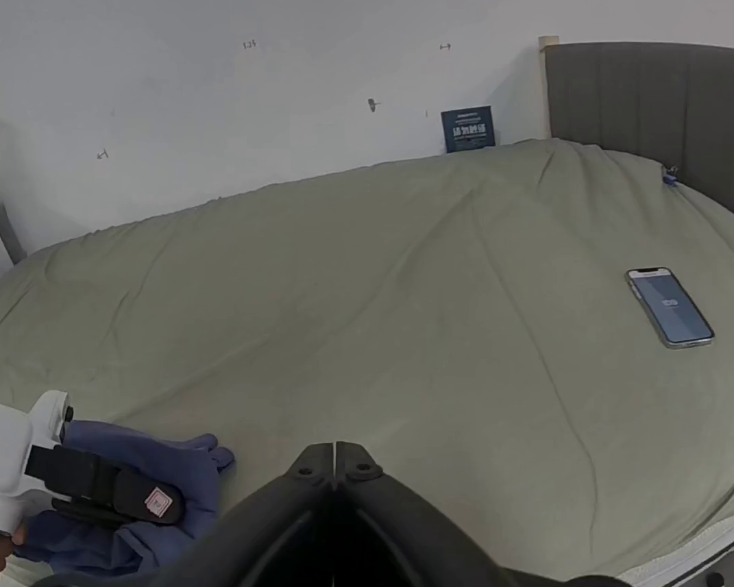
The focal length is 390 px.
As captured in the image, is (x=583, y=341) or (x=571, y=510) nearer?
(x=571, y=510)

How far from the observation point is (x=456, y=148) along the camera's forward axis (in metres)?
1.26

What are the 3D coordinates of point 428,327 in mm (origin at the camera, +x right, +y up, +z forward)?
(72, -40, 449)

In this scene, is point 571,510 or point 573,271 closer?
point 571,510

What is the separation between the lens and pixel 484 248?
57.4 centimetres

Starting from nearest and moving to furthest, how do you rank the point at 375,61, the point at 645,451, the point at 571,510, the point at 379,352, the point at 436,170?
the point at 571,510 → the point at 645,451 → the point at 379,352 → the point at 436,170 → the point at 375,61

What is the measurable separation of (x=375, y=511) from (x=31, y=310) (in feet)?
3.25

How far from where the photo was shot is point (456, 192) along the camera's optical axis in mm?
789

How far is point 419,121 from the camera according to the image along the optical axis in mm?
1207

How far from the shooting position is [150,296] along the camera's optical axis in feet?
2.07

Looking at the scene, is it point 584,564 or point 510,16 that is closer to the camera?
point 584,564

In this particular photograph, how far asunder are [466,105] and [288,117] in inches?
23.42

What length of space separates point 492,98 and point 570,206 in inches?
28.98

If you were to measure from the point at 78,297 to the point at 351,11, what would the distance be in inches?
43.96

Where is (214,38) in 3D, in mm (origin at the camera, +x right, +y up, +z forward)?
(-474, 822, 1005)

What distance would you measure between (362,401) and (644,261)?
0.44 m

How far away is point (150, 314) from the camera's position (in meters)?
0.58

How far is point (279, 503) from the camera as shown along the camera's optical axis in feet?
0.25

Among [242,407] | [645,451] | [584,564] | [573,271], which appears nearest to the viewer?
[584,564]

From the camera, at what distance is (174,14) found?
3.086ft

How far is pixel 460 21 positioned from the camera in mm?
1039

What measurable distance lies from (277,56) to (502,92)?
75.9cm

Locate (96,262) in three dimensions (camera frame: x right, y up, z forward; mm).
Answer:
(-715, 79, 865)
